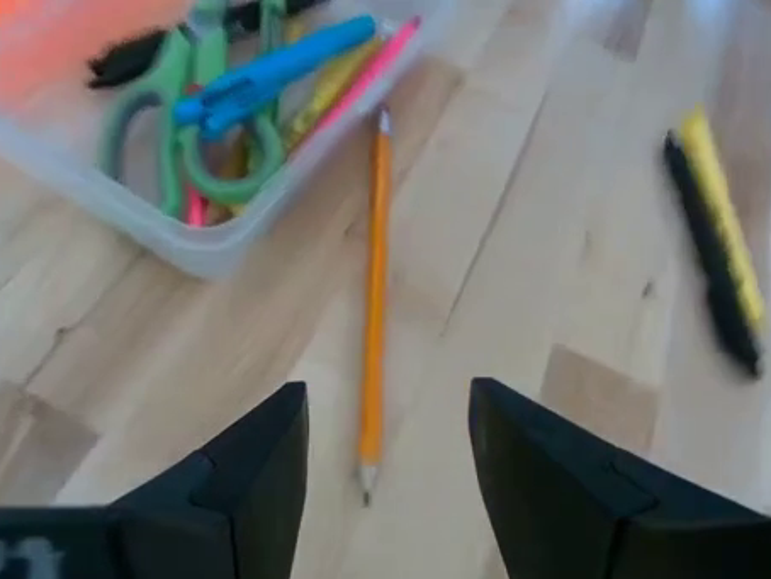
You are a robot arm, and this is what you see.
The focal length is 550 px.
Q: For the fingertips to meet the pink pen at (x=396, y=44), what sideways, vertical and forward/back shift is required? (Unit: centimeters)
A: right by 1.5 / up by 8.8 / forward by 21.0
Q: Is the gripper's aim off the pencil at (x=381, y=153) by no more than 1.8 cm?
A: No
Q: Q: in the gripper's frame, how should the end effector translate to align with the green scissors at (x=196, y=44)? (Unit: centimeters)
A: left by 7.6 / up by 8.4
Q: left or right of the jaws: the black pen at (x=724, y=306)
A: right
Q: Ignoring left-right and up-down, how far ahead of the fingers along the gripper's pointing direction is the black pen at (x=724, y=306)? (Unit: centimeters) Just the number.
A: 13.3
